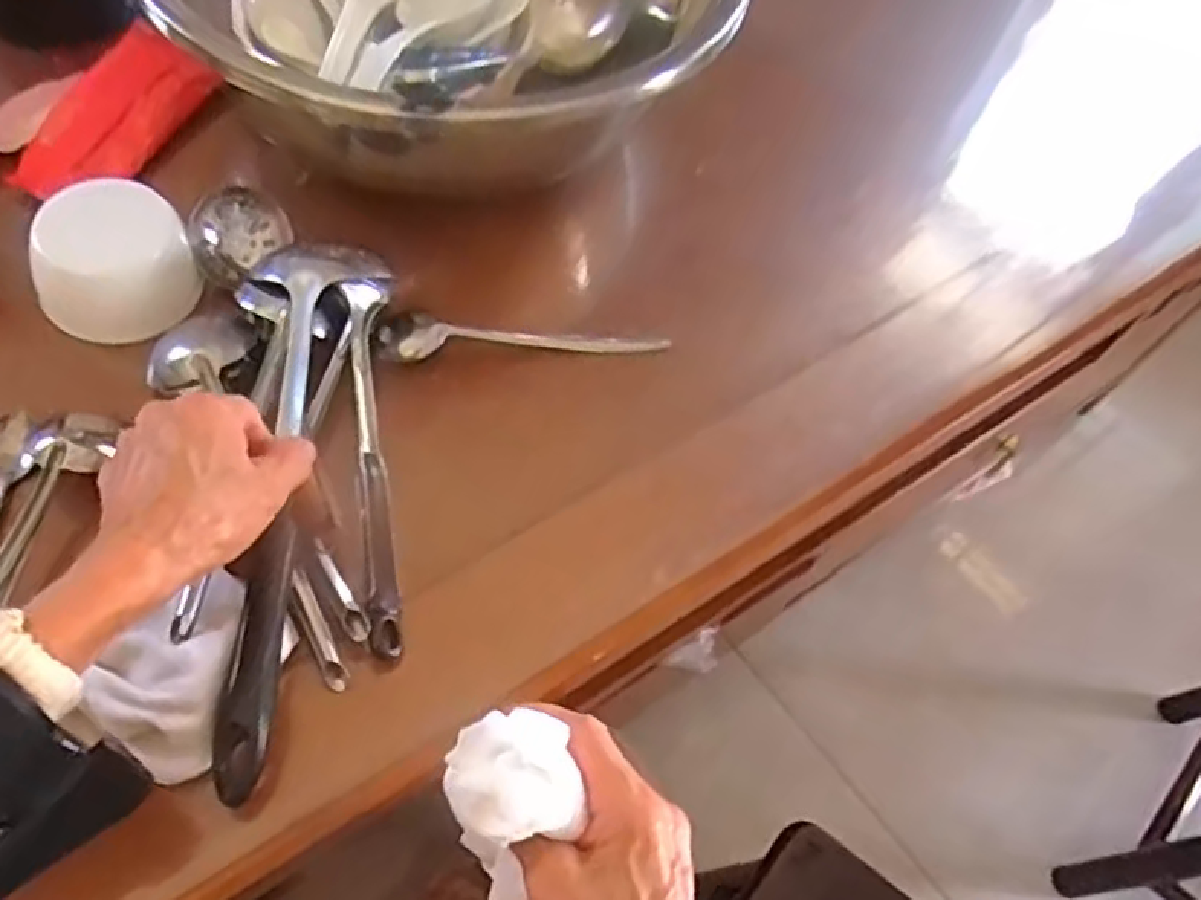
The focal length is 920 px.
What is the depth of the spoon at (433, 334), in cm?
54.9
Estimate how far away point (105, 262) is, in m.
0.504
